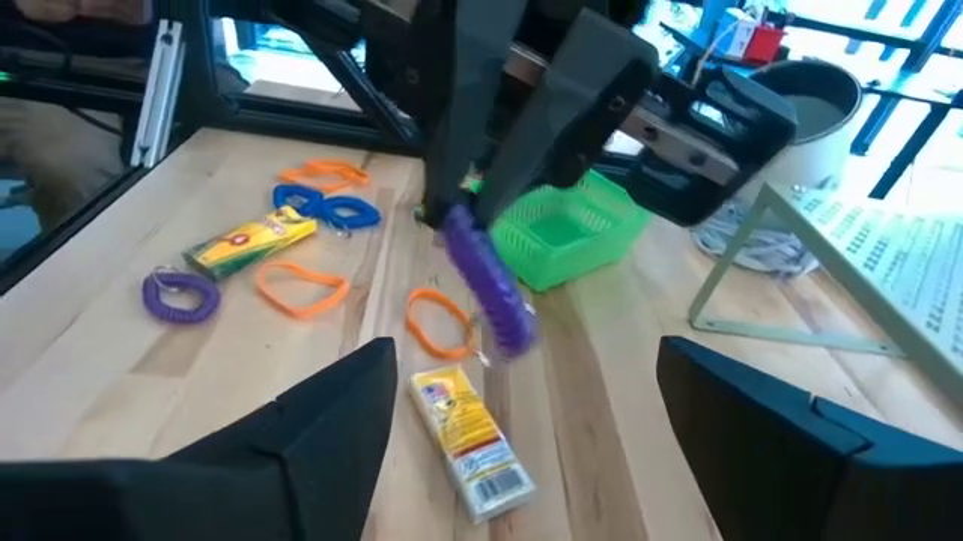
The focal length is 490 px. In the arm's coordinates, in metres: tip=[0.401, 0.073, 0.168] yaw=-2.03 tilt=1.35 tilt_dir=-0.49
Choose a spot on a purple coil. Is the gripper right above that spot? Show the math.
Purple coil: at (470, 245)
Spot straight below the gripper: below the image
Gap right in the image ≈ -0.018 m
Gap up in the image ≈ 0.017 m
Image right, in the arm's axes = (cos(yaw), sin(yaw)) = (cos(-2.03), sin(-2.03)) = (-0.443, -0.896)
Image up, in the arm's axes = (-sin(yaw), cos(yaw)) = (0.896, -0.443)
Move = gap right × image right + gap up × image up = -0.018 × (-0.443, -0.896) + 0.017 × (0.896, -0.443) = (0.023, 0.009) m
Goal = tip + move = (0.401, 0.073) + (0.023, 0.009) = (0.424, 0.082) m
Length of the move = √(0.023² + 0.009²) = 0.025 m
Lined up (within 0.02 m)? 0.025 ≥ 0.02, so no
